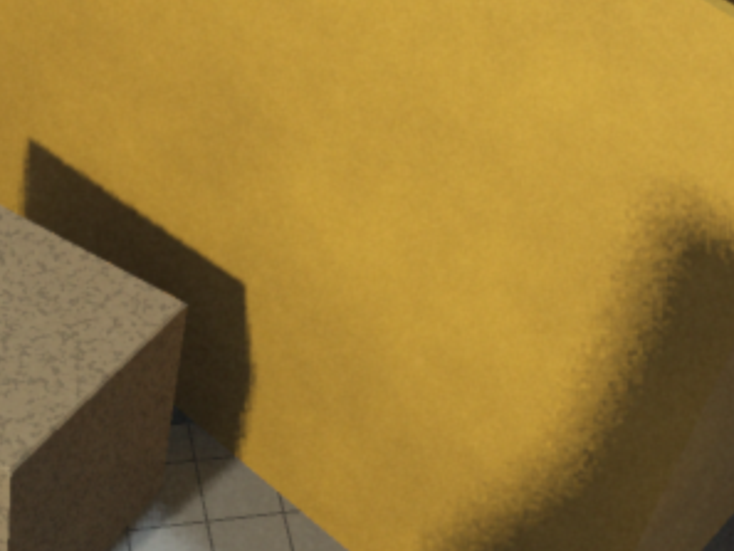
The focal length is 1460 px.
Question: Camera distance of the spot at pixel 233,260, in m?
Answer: 0.411

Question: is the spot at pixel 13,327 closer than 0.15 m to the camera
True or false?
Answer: False

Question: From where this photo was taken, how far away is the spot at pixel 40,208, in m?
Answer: 0.467

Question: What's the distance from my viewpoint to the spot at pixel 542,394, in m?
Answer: 0.351

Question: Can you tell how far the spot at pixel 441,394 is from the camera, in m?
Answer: 0.376

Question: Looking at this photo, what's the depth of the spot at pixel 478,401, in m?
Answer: 0.368

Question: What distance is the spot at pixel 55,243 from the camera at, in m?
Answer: 0.397

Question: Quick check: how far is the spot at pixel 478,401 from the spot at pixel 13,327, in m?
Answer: 0.116

